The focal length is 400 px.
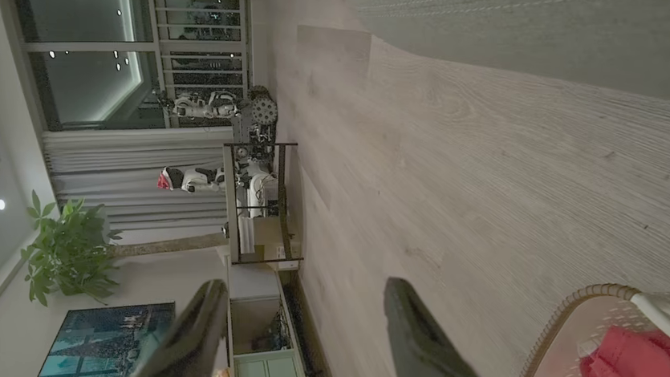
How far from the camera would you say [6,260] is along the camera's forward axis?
130.75 inches

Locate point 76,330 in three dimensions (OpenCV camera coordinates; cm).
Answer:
(-168.5, 92.7, 240.1)

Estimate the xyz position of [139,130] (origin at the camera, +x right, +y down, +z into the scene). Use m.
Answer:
(-1.811, -0.537, 3.628)

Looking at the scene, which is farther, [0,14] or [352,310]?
[0,14]

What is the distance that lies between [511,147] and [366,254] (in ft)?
2.565

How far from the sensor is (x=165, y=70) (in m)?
3.654

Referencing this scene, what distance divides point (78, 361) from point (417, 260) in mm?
2260

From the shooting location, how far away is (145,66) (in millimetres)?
3615

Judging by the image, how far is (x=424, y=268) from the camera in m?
0.986

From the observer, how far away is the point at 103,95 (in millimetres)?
3656

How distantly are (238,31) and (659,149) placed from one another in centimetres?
365.1

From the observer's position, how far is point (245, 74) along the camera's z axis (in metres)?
3.765

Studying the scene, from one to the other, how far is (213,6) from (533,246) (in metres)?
3.580

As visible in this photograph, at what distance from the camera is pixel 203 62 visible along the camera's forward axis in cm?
368.4

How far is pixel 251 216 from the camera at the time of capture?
275.1cm

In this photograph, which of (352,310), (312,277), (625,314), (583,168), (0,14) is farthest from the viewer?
(0,14)

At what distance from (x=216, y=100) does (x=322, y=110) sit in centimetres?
165.4

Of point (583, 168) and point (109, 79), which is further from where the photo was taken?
point (109, 79)

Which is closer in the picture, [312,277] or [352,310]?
[352,310]

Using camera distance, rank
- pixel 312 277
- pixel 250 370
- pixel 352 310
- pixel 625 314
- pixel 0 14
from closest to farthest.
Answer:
pixel 625 314, pixel 352 310, pixel 250 370, pixel 312 277, pixel 0 14

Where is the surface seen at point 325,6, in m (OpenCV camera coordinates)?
(-0.043, -0.736, 1.700)

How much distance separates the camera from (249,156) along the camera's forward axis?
11.632ft

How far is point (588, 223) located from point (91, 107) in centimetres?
416.4
